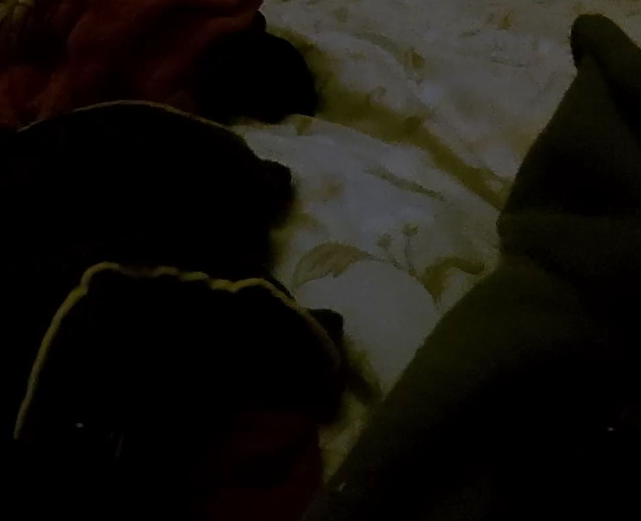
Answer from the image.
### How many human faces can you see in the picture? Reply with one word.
Zero

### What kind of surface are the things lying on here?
They are lying on a pale cloth, like a bed sheet, with a leaf and flower pattern.

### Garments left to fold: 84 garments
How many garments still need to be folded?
There are 84 garments left to fold.

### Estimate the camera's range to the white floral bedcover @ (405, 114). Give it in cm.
37.5

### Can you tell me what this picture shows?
It is a dim view of dark and red fabric items and a dark greenish-grey shape at the right, over a pale cloth with a leafy print.

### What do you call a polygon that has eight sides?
A polygon with eight sides is called an octagon.

